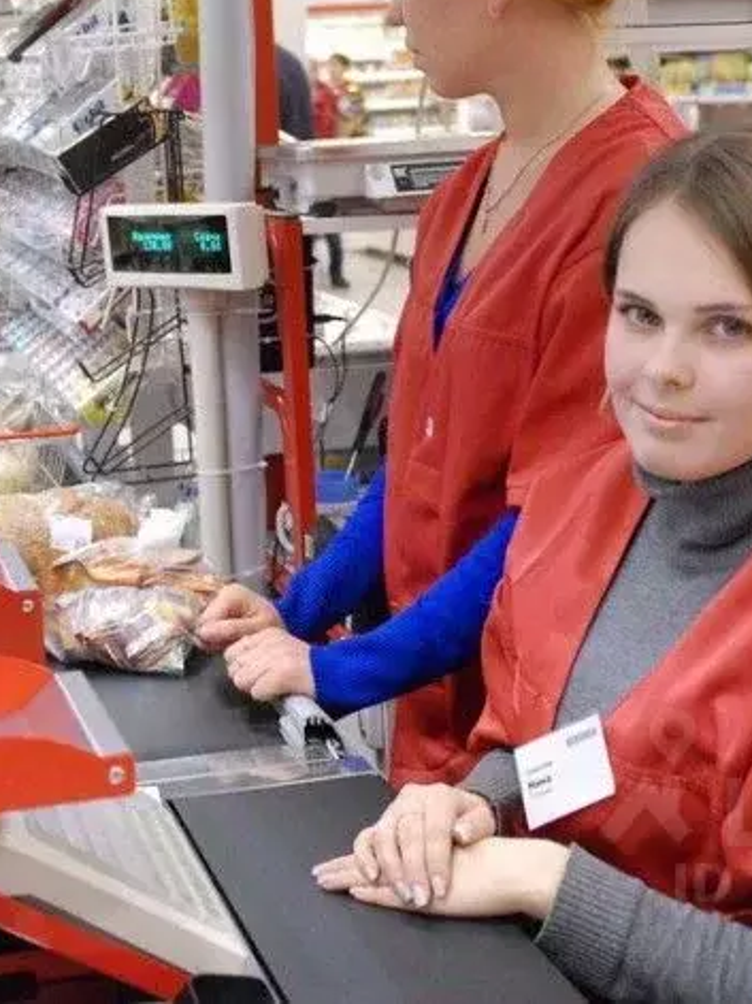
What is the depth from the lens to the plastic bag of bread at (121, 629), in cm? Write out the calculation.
Edges: (44, 615), (192, 635)
Physical span across the line of sight ≈ 17.0 cm
Apparent span = √((192 - 44)² + (635 - 615)²) = 149 px
Focal length ≈ 1660 px
Distance from the camera = focal length · physical span / apparent span = 1660 · 17.0 / 149 = 189.4 cm
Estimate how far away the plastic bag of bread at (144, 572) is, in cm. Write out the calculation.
Edges: (48, 574), (221, 580)
Physical span across the line of sight ≈ 21.3 cm
Apparent span = √((221 - 48)² + (580 - 574)²) = 173 px
Distance from the camera = focal length · physical span / apparent span = 1660 · 21.3 / 173 = 204.4 cm
